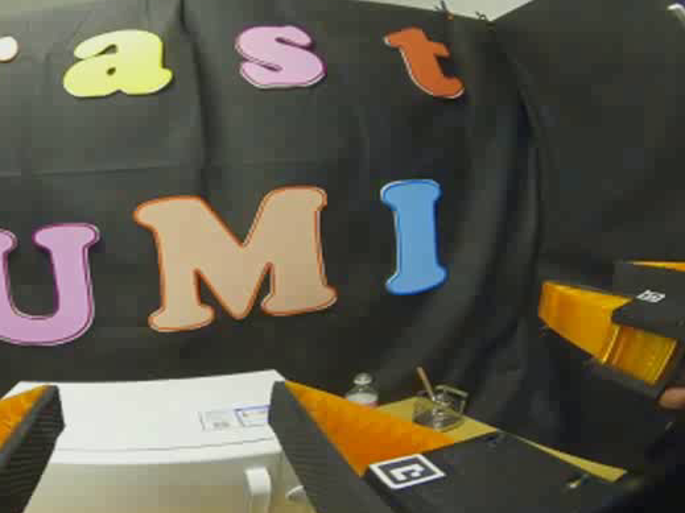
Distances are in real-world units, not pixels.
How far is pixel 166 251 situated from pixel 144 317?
4.86 inches

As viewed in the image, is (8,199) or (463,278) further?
(463,278)

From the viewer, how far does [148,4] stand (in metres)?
0.57

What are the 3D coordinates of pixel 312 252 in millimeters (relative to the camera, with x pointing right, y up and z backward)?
(-49, 7, -680)

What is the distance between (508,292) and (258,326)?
481mm

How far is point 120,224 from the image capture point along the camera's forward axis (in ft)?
1.84

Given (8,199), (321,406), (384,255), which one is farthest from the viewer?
(384,255)

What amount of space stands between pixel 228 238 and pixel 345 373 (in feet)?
1.13

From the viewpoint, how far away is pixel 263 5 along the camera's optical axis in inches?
25.32

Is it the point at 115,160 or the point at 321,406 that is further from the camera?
the point at 115,160

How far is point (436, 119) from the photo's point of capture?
2.567 feet

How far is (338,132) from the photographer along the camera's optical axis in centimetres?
70.2

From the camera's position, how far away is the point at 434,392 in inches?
28.79

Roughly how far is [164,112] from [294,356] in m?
0.51

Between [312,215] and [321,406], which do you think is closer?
[321,406]

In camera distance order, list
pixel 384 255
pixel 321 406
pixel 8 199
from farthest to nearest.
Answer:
1. pixel 384 255
2. pixel 8 199
3. pixel 321 406

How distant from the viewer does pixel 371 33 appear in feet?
2.42

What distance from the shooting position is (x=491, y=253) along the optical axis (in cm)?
78.1

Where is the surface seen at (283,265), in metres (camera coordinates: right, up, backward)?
(-0.093, -0.016, -0.659)

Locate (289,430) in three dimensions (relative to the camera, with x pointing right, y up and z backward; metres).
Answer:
(-0.011, -0.059, -0.117)

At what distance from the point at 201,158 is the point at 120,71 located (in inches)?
8.61

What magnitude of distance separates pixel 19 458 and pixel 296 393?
81 mm

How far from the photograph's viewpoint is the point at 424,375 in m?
0.73
